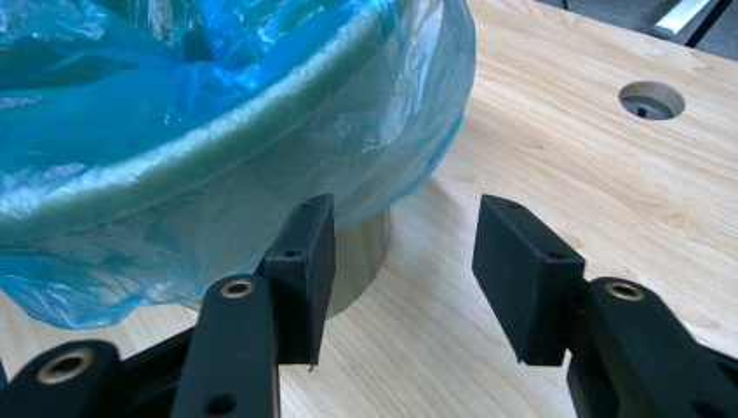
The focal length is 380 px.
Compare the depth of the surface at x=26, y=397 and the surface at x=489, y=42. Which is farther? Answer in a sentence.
Of the surface at x=26, y=397 and the surface at x=489, y=42, the more distant from the viewpoint is the surface at x=489, y=42.
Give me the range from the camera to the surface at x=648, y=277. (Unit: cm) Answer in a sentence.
Seen from the camera, the surface at x=648, y=277 lies at a depth of 24.8 cm.
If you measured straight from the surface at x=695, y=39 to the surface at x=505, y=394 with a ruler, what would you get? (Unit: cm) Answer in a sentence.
distance from the surface at x=695, y=39 to the surface at x=505, y=394 is roughly 106.2 cm
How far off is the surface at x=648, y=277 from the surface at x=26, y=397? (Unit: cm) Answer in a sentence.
Measured point to point, the surface at x=26, y=397 and the surface at x=648, y=277 are 30.4 cm apart.
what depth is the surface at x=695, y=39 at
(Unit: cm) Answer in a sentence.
From the viewpoint of this photo, the surface at x=695, y=39 is 87.1 cm away.
